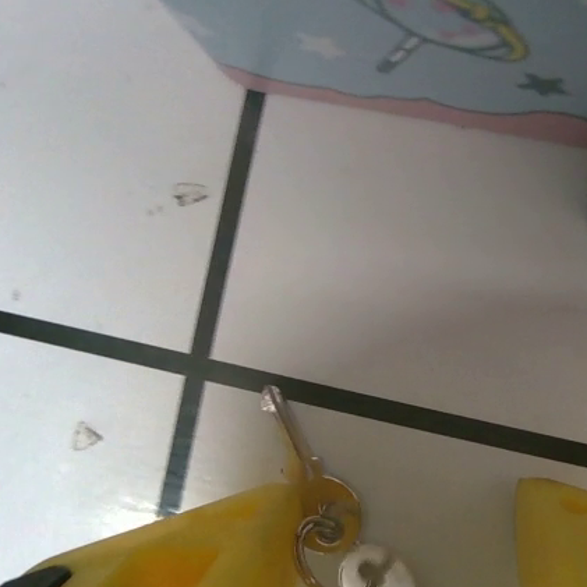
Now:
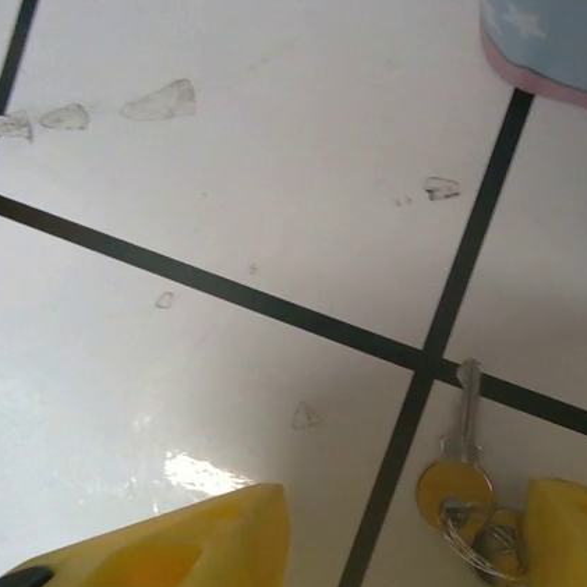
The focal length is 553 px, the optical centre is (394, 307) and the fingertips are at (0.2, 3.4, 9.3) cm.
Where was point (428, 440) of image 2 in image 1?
[207, 442]
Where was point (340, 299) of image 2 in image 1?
[106, 313]
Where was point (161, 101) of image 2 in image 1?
out of view
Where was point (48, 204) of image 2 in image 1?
out of view
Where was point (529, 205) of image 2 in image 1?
[274, 200]
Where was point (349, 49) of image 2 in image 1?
[84, 67]
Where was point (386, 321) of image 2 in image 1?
[153, 329]
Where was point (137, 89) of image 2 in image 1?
out of view
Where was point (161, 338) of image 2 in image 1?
out of view
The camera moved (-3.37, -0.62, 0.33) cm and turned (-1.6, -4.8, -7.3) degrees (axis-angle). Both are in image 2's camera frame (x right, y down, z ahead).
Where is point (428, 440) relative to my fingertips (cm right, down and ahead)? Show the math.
Same point in image 1: (207, 442)
Lens distortion: small
Without the rotation = (207, 442) rotated by (1.6, 4.8, 7.3) degrees = (244, 401)
Parallax in x = 244 - 428 = -184 px
Pixels from centre = 244 - 394 = -150 px
Depth = (focal length * move right - pixels from centre * move ahead) / parallax = (553 * (-3.37) - (-150) * 0.33) / (-184) = (-1863.61 - (-49.5)) / (-184) = -1814.11 / (-184) = 9.9 cm
Right of the camera = (x - centre x) * depth / focal length = (428 - 394) * 9.9 / 553 = 0.6 cm
Down from the camera = (y - centre y) * depth / focal length = (440 - 307) * 9.9 / 553 = 2.4 cm
Offset = (right, down, depth) - fingertips = (0.6, 2.4, 9.9) - (0.2, 3.4, 9.3) = (0.4, -1.0, 0.6) cm
Is that point where the fingertips would close? maybe
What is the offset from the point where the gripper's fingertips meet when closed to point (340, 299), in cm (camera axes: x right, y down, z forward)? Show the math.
Same point in image 1: (106, 313)
Lens distortion: small
Without the rotation = (106, 313) rotated by (1.6, 4.8, 7.3) degrees = (165, 265)
Parallax in x = 165 - 340 = -175 px
Pixels from centre = 165 - 394 = -229 px
Depth = (focal length * move right - pixels from centre * move ahead) / parallax = (553 * (-3.37) - (-229) * 0.33) / (-175) = (-1863.61 - (-75.57)) / (-175) = -1788.04 / (-175) = 10.2 cm
Right of the camera = (x - centre x) * depth / focal length = (340 - 394) * 10.2 / 553 = -1.0 cm
Down from the camera = (y - centre y) * depth / focal length = (299 - 307) * 10.2 / 553 = -0.1 cm
Offset = (right, down, depth) - fingertips = (-1.0, -0.1, 10.2) - (0.2, 3.4, 9.3) = (-1.2, -3.5, 0.9) cm
Is that point where the fingertips would close? no
